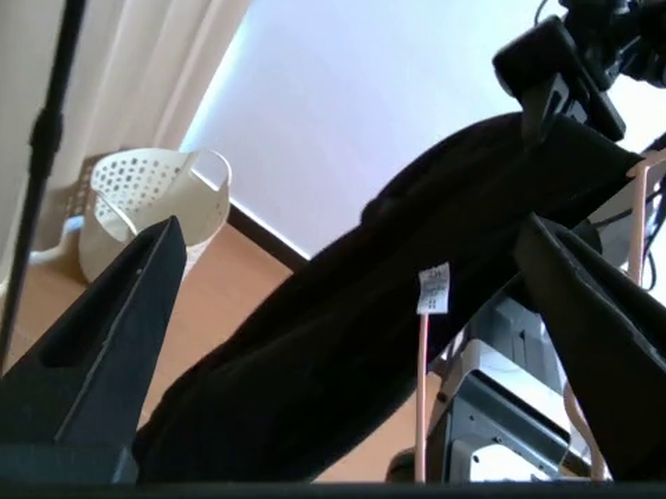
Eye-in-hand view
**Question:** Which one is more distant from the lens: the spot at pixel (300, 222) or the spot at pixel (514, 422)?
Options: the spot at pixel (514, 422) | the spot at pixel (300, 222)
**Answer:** the spot at pixel (300, 222)

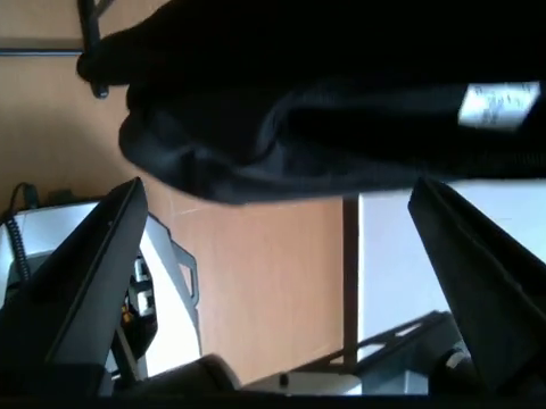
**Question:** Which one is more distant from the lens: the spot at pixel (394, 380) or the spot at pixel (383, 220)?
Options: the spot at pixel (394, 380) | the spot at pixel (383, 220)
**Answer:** the spot at pixel (383, 220)

